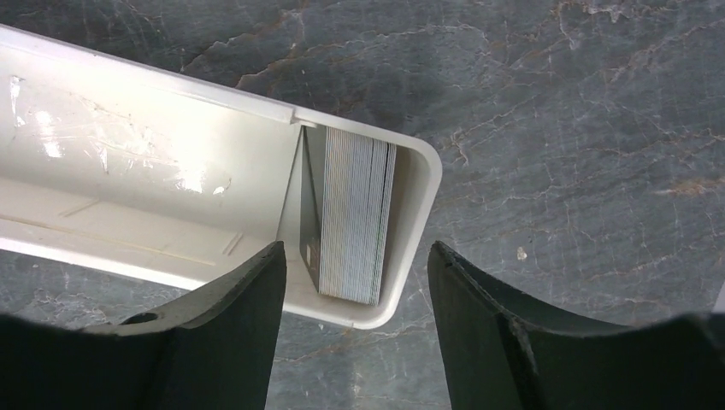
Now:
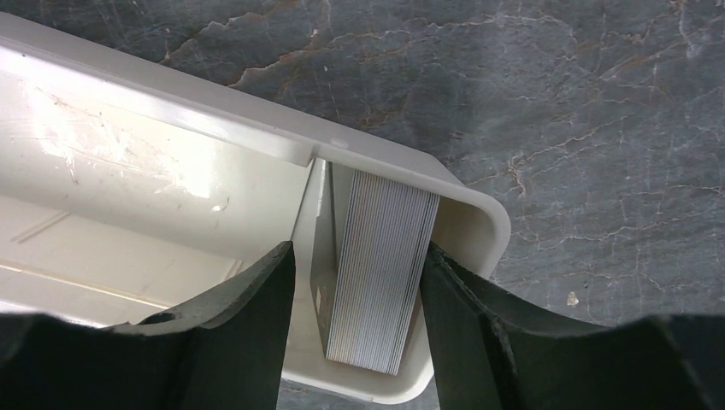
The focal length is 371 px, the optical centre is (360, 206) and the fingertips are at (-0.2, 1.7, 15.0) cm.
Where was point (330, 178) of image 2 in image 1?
[305, 143]
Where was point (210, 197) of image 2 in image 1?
[216, 179]
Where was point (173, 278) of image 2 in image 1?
[188, 242]
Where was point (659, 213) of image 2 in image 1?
[577, 173]
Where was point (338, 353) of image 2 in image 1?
[328, 289]
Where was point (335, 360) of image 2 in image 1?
[326, 294]
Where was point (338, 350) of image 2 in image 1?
[328, 287]
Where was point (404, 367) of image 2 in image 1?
[378, 295]
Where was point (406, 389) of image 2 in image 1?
[381, 313]
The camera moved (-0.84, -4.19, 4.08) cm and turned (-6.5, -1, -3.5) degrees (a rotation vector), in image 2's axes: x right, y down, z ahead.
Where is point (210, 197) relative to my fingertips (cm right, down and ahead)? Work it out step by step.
In image 1: (216, 179)
Lens distortion: small
Corrected for the turn = (216, 179) rotated by (6.5, 1, 3.5) degrees = (224, 128)
Parallax in y = 128 - 197 = -69 px
Pixels from centre = 128 - 206 = -78 px
Depth = (focal length × move down - pixels from centre × move ahead) / parallax = (371 × (-4.19) - (-78) × 4.08) / (-69) = (-1554.49 - (-318.24)) / (-69) = -1236.25 / (-69) = 17.9 cm
Right of the camera = (x - centre x) × depth / focal length = (210 - 360) × 17.9 / 371 = -7.2 cm
Down from the camera = (y - centre y) × depth / focal length = (197 - 206) × 17.9 / 371 = -0.4 cm
Offset = (right, down, depth) - fingertips = (-7.2, -0.4, 17.9) - (-0.2, 1.7, 15.0) = (-7.0, -2.1, 2.9) cm
Between the fingers? no
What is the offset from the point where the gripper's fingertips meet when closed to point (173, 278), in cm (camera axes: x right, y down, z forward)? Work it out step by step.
In image 1: (188, 242)
Lens distortion: small
Corrected for the turn = (188, 242) rotated by (6.5, 1, 3.5) degrees = (196, 189)
Parallax in y = 189 - 278 = -89 px
Pixels from centre = 189 - 206 = -17 px
Depth = (focal length × move down - pixels from centre × move ahead) / parallax = (371 × (-4.19) - (-17) × 4.08) / (-89) = (-1554.49 - (-69.36)) / (-89) = -1485.13 / (-89) = 16.7 cm
Right of the camera = (x - centre x) × depth / focal length = (173 - 360) × 16.7 / 371 = -8.4 cm
Down from the camera = (y - centre y) × depth / focal length = (278 - 206) × 16.7 / 371 = 3.2 cm
Offset = (right, down, depth) - fingertips = (-8.4, 3.2, 16.7) - (-0.2, 1.7, 15.0) = (-8.2, 1.5, 1.7) cm
Between the fingers? no
